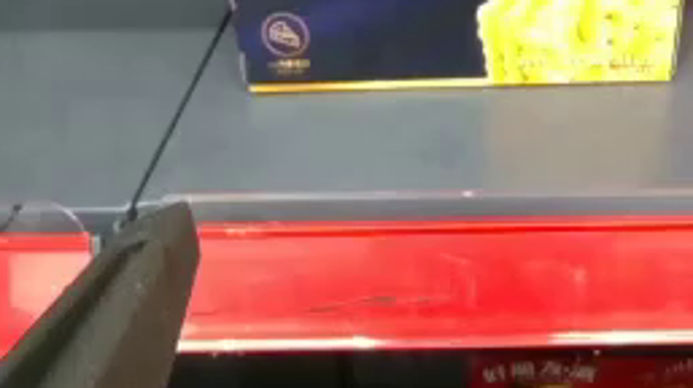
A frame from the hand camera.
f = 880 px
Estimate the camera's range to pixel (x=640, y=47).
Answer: About 0.344 meters from the camera.
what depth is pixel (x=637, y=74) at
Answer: 0.350 meters from the camera.
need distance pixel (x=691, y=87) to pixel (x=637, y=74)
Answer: About 0.022 meters, straight-line.
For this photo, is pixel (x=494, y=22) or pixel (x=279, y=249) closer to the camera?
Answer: pixel (x=279, y=249)
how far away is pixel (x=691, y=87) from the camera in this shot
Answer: I'd say 0.343 meters.
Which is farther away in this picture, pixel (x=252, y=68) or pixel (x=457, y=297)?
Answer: Pixel (x=252, y=68) is more distant.
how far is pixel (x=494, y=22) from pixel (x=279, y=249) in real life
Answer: Around 0.127 meters, point to point.
